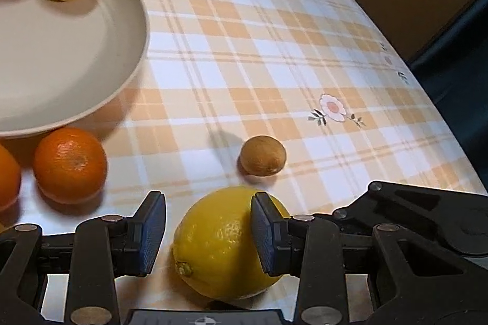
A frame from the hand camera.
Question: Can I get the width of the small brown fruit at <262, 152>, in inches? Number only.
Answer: 1.2

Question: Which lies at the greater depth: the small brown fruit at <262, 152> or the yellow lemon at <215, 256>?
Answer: small brown fruit

